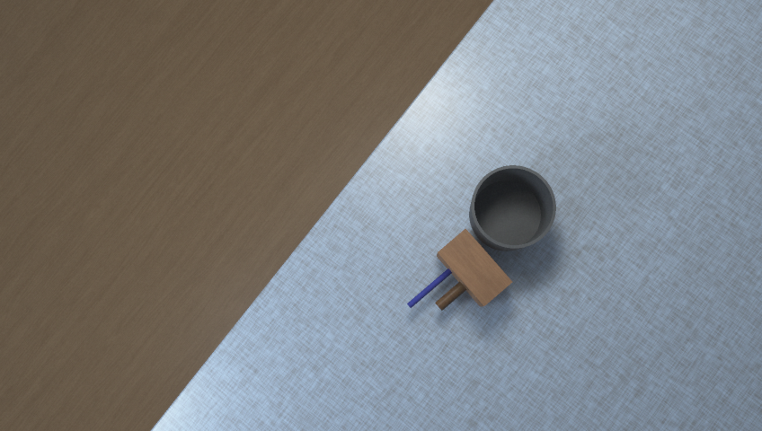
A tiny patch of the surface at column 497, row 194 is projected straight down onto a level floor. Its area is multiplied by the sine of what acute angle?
about 90°
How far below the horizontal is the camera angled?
about 82°
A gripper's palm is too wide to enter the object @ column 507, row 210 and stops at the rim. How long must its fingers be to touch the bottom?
about 6.7 cm
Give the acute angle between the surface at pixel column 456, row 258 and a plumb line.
about 90°
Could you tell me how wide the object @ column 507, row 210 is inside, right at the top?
about 9.1 cm
